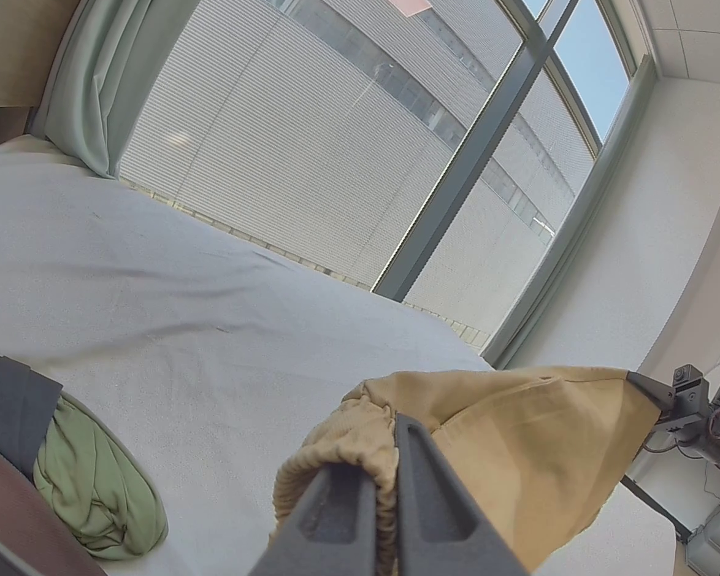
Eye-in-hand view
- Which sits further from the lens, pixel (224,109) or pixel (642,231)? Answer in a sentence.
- Seen from the camera, of pixel (642,231) and pixel (224,109) the further one is pixel (642,231).
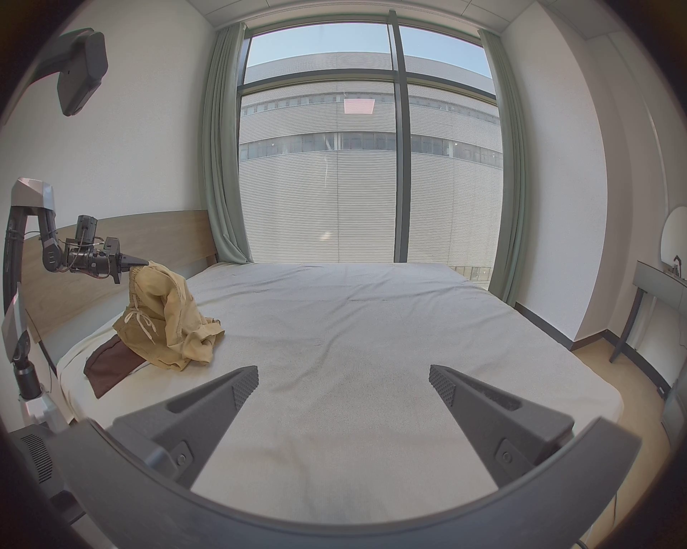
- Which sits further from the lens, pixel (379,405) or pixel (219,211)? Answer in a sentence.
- Seen from the camera, of pixel (219,211) and pixel (379,405) the further one is pixel (219,211).
